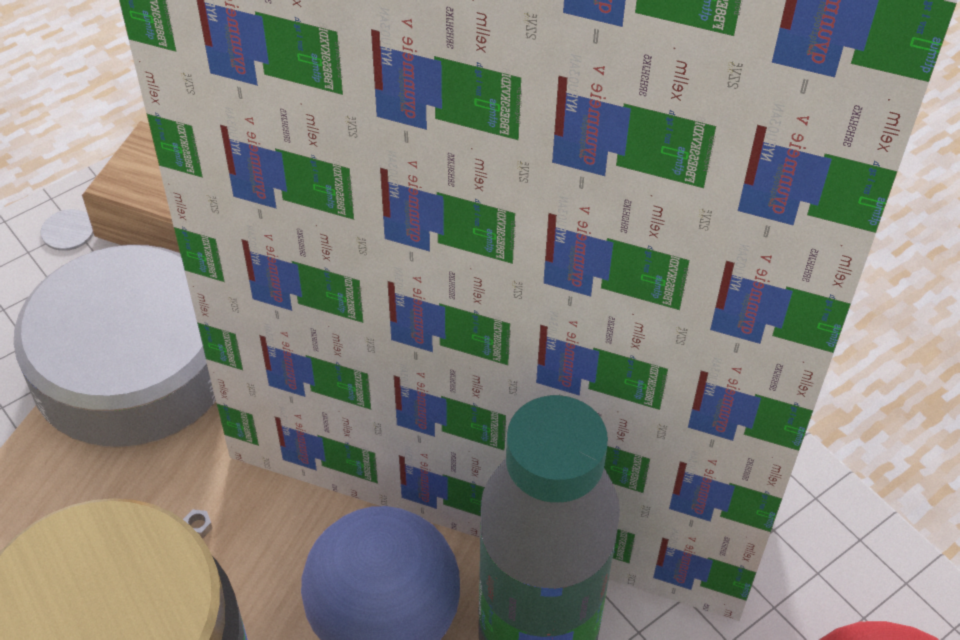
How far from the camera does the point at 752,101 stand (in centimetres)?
33.1

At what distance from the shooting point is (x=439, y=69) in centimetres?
35.8

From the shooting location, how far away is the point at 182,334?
0.558m

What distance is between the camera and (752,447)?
435 millimetres

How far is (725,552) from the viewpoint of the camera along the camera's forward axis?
487 millimetres

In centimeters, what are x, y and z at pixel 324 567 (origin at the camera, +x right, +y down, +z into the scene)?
(-5.3, 8.5, 47.8)

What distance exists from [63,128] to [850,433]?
0.915 metres

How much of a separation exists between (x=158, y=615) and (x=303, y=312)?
0.131 m

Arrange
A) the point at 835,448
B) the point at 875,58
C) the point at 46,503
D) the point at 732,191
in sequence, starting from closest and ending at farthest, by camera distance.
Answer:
the point at 875,58 → the point at 732,191 → the point at 46,503 → the point at 835,448

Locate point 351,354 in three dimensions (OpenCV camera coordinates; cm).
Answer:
(-4.4, 1.2, 47.4)

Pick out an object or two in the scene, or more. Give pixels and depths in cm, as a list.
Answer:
- ball (380, 578): 47.0 cm
- bottle (548, 526): 42.2 cm

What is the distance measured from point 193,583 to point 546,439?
11.1 cm

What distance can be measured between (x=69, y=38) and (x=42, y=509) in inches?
48.34

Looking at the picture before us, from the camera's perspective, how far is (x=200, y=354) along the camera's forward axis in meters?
0.553

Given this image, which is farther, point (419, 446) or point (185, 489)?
point (185, 489)

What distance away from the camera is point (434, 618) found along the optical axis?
478 mm

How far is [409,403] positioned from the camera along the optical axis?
0.485 meters

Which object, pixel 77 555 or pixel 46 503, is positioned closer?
pixel 77 555
